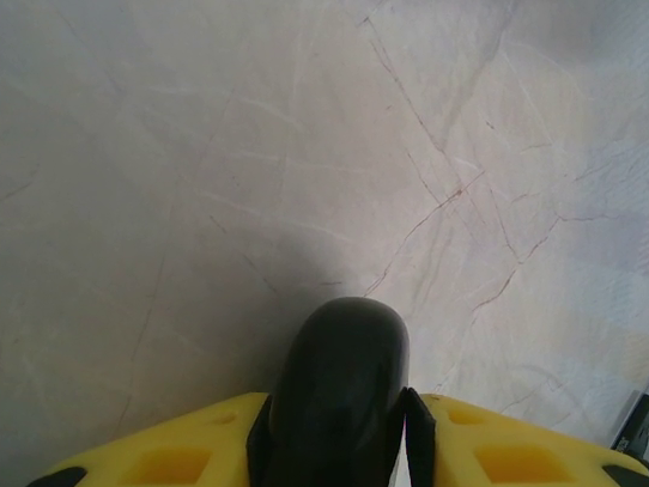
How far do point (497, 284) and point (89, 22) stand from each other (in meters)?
0.144

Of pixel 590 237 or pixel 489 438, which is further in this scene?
pixel 590 237

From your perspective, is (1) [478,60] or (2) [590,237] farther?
(2) [590,237]

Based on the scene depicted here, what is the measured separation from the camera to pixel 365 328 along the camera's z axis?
79 mm

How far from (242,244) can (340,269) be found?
1.09 inches

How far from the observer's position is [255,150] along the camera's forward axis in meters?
0.084

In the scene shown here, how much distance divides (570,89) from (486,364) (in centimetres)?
10.8

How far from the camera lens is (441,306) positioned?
14.1 cm

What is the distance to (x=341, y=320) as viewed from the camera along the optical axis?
80 mm

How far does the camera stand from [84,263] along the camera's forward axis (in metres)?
0.069

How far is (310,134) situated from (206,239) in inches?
1.15

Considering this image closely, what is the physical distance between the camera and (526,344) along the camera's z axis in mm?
197

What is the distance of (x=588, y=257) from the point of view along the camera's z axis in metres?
0.232

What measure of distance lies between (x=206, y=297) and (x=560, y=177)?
0.157m

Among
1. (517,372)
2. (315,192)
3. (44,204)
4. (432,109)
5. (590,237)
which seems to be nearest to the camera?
(44,204)

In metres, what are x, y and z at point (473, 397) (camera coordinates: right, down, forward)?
(0.055, 0.057, 0.171)

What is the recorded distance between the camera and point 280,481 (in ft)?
0.228

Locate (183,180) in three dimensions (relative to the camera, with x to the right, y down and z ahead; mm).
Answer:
(-23, -10, 77)

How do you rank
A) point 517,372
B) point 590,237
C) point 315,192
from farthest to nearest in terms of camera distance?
point 590,237
point 517,372
point 315,192

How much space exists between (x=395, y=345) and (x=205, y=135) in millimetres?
48

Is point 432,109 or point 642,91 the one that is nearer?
point 432,109

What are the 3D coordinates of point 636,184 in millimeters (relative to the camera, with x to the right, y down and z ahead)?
(182, -34, 266)

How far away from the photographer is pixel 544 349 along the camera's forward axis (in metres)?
0.214
